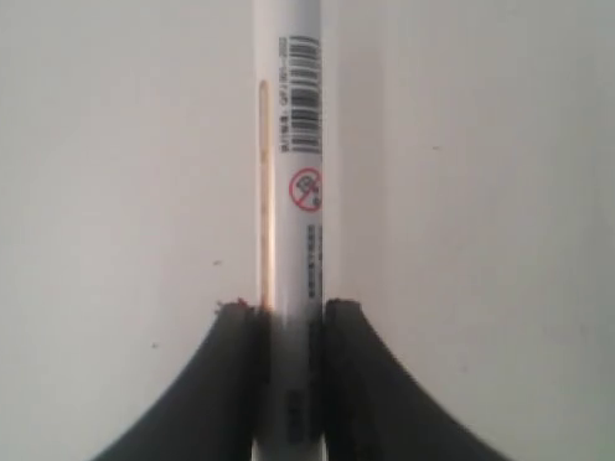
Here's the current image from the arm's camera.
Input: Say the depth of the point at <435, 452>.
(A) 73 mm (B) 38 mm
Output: (A)
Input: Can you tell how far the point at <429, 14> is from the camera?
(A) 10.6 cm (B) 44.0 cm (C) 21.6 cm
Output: (C)
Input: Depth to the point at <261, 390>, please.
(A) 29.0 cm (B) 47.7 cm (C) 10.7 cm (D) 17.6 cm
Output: (C)
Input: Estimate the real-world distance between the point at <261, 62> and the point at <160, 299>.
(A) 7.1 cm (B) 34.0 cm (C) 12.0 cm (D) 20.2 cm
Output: (C)
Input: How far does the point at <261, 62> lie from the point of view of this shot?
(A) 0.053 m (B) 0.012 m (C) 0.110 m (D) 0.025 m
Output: (C)
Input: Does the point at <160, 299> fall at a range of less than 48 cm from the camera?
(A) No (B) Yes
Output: (B)
